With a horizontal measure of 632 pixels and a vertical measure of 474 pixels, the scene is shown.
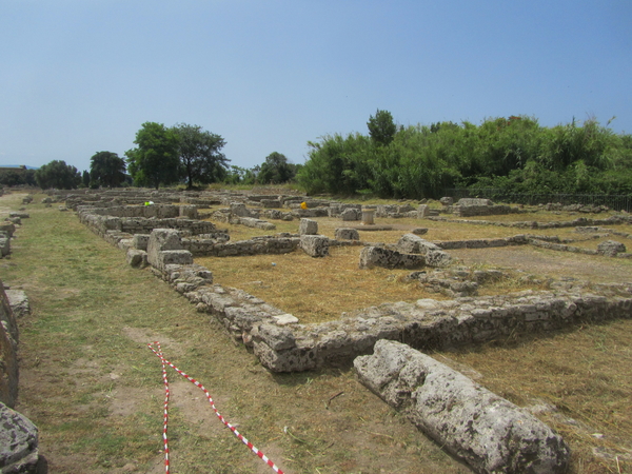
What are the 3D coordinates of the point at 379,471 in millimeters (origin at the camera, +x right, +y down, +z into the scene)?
(403, 1480, 2801)

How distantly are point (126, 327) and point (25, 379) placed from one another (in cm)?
169

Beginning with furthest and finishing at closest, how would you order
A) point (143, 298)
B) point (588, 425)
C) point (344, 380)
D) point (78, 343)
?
point (143, 298) → point (78, 343) → point (344, 380) → point (588, 425)

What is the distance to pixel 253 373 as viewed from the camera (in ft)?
14.0

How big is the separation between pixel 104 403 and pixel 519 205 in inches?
1022

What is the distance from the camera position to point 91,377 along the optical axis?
4062mm

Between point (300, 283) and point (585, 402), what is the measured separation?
190 inches

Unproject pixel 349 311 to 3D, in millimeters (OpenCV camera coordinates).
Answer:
(449, 1004, 5996)

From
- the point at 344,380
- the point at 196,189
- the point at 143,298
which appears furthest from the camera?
the point at 196,189

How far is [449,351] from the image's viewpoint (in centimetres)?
483

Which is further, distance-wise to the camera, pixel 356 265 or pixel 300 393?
pixel 356 265

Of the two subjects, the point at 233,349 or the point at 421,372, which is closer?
the point at 421,372

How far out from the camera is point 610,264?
35.5 feet

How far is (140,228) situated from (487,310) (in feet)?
44.0

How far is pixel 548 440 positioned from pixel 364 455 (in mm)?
1132

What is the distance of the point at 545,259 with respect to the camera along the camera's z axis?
11586 millimetres

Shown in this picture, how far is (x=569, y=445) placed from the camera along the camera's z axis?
297cm

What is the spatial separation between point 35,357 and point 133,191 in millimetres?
43907

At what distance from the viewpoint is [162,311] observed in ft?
20.5

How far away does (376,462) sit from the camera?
2889mm

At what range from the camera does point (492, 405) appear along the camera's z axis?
2.88 m

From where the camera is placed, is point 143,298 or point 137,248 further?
point 137,248

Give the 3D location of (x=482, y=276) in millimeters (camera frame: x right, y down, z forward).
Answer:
(3059, 724, 8125)
